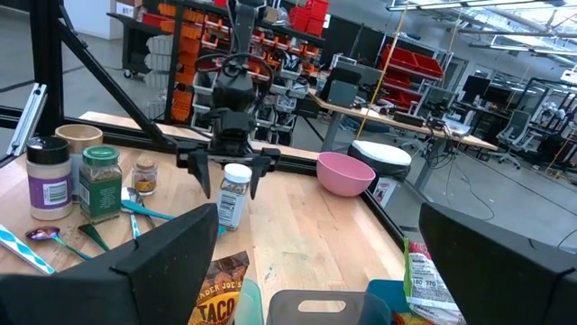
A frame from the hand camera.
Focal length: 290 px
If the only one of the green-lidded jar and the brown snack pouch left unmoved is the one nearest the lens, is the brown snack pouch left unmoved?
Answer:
yes
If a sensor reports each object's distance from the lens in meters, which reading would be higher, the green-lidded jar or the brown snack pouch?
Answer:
the green-lidded jar
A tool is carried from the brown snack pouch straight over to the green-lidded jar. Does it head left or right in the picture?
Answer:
left
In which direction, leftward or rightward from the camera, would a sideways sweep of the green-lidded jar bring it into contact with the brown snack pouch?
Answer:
rightward
